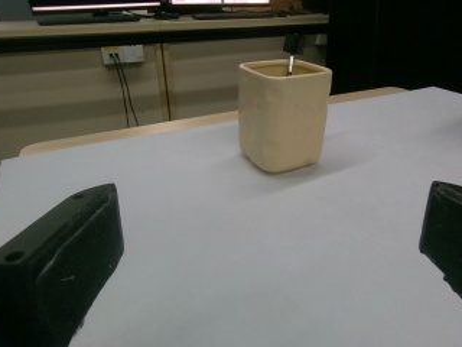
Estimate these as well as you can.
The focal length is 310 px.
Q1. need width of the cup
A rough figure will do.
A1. roughly 10 cm

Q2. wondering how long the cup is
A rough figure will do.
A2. roughly 14 cm

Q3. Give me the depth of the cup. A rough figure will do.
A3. roughly 31 cm

